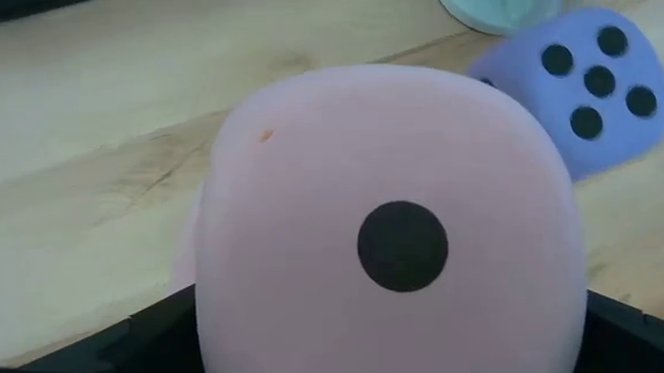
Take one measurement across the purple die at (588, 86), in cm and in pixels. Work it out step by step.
Physical size: about 8.2 cm
Edges: (530, 28), (650, 148)
Size in pixels = sqrt((650 - 530)^2 + (148 - 28)^2) = 170 px
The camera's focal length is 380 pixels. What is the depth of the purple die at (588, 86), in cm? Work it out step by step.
Depth = focal length * physical size / size in pixels = 380 * 8.2 / 170 = 18.3 cm
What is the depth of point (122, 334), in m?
0.065
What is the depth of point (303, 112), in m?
0.069
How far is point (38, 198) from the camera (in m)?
0.214
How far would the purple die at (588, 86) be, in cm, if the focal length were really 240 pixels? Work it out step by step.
Depth = focal length * physical size / size in pixels = 240 * 8.2 / 170 = 11.6 cm
